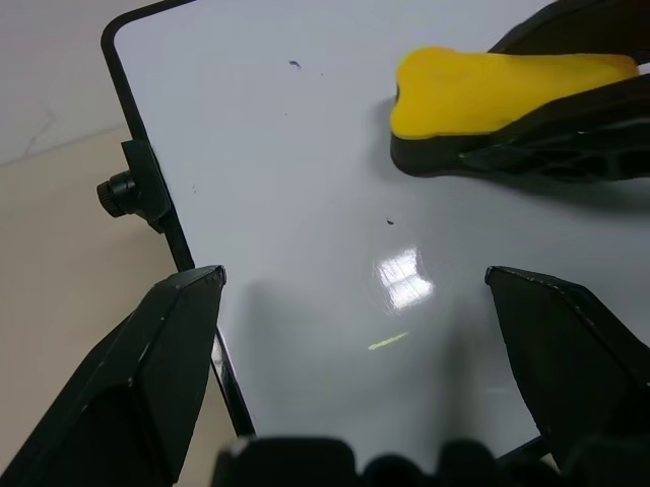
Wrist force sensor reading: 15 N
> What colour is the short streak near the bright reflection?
Pale yellow
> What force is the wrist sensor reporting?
The wrist sensor is reporting a force of 15 N.
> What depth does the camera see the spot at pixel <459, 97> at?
~11.9cm
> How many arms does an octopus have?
An octopus has eight arms.
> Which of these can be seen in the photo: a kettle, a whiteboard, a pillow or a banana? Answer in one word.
Whiteboard
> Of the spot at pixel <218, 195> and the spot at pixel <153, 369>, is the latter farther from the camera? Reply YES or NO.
NO
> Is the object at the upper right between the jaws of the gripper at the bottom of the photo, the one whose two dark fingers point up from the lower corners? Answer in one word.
No
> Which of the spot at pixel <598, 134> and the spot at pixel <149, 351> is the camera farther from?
the spot at pixel <598, 134>
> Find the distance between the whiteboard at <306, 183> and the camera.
~13.1cm
